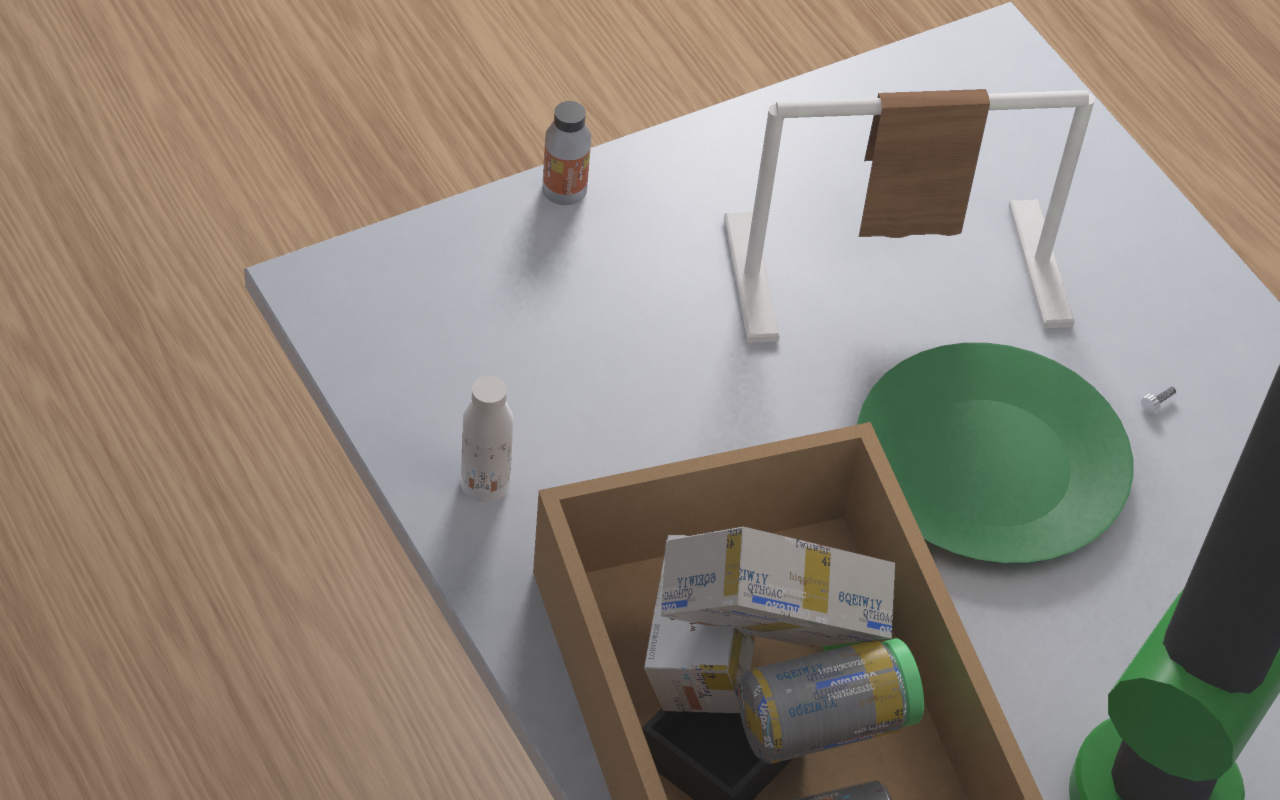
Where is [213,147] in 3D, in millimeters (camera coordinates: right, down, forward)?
(-570, -338, 3608)

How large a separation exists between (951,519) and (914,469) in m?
0.064

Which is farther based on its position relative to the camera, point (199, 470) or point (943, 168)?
point (199, 470)

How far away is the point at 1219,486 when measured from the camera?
8.143 ft

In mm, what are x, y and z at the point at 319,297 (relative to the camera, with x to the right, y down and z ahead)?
(-303, -97, 2549)

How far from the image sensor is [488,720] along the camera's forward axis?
3.074 metres

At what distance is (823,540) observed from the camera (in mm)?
2407

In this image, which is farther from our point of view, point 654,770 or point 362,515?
point 362,515

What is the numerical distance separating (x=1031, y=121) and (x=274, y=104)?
127.7 centimetres

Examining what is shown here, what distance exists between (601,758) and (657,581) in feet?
0.642

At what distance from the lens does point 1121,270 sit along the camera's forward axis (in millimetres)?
2644

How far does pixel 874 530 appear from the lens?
2.348 m

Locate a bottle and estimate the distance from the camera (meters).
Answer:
[487, 441], 2.343 meters

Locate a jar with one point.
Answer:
(830,699)

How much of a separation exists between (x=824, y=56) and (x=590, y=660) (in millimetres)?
1771

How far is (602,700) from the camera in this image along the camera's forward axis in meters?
2.188

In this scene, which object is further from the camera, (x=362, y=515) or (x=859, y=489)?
(x=362, y=515)

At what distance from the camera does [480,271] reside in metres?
2.584

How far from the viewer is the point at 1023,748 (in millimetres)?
2288
